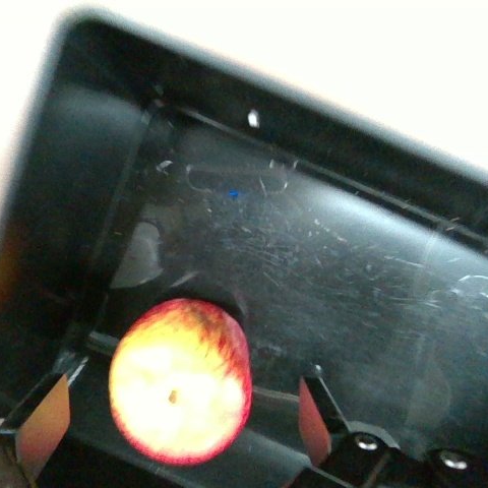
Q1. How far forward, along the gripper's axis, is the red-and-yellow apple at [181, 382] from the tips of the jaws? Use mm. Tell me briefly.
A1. That'd be 10 mm.

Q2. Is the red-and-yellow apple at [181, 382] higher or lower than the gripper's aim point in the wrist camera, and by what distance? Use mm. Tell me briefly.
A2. Offset is 2 mm up.

